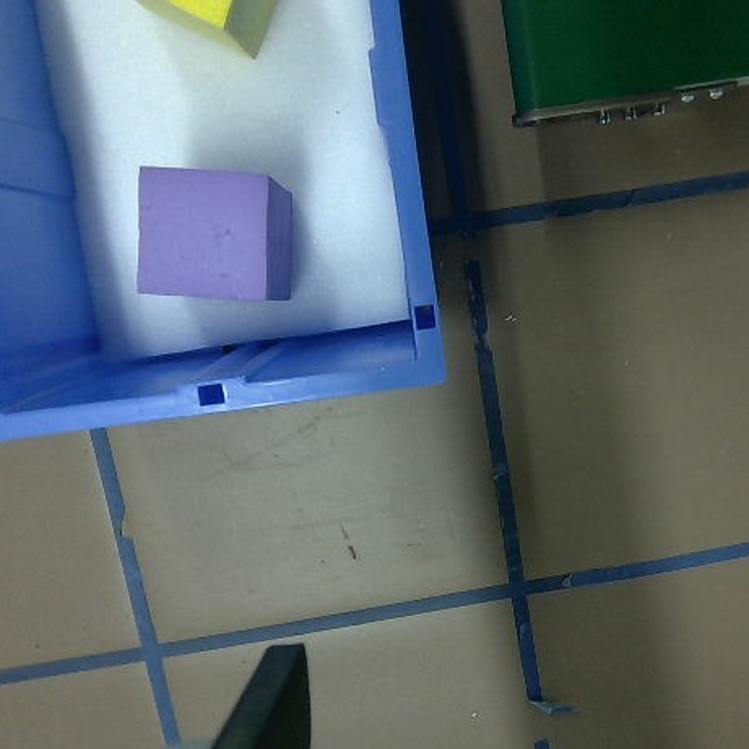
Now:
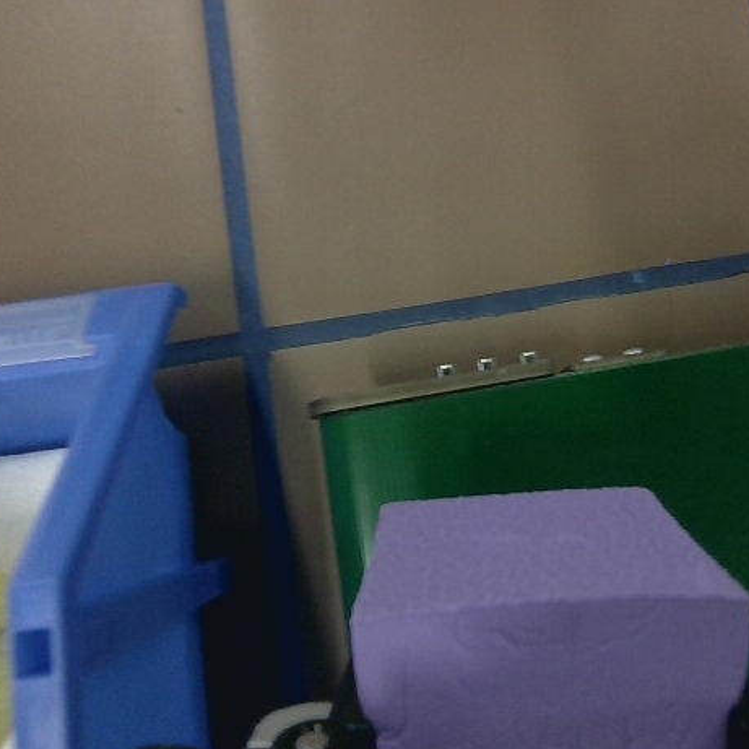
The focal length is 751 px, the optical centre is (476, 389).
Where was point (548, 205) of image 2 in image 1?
out of view
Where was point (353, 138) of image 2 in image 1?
out of view
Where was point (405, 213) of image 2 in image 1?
out of view
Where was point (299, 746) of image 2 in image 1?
on the gripper
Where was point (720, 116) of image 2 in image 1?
out of view
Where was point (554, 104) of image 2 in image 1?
out of view
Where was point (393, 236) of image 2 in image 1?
out of view
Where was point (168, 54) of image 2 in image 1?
out of view
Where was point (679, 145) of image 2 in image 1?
out of view
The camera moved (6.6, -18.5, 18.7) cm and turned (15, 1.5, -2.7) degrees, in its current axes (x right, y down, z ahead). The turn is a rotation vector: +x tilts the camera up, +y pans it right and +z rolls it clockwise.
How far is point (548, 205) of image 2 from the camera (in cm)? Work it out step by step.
In image 1: out of view, so can't triangulate
Depth ~ 29.7 cm
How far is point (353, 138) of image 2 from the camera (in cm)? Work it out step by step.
In image 1: out of view, so can't triangulate
Depth ~ 29.4 cm
